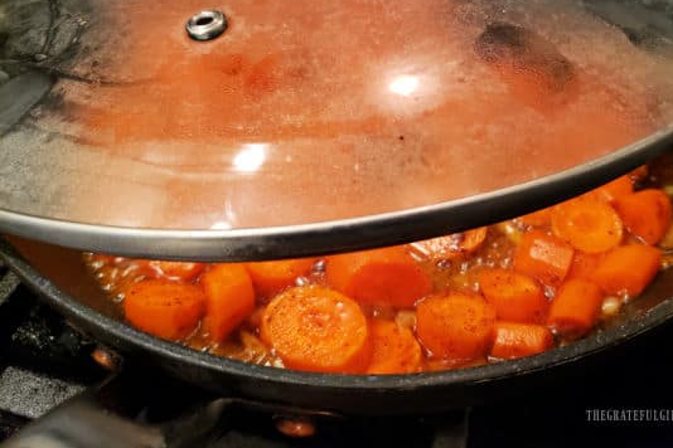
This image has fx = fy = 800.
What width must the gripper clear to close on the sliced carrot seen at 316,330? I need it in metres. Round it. 0.03
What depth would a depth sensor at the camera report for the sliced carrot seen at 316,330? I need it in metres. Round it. 0.21
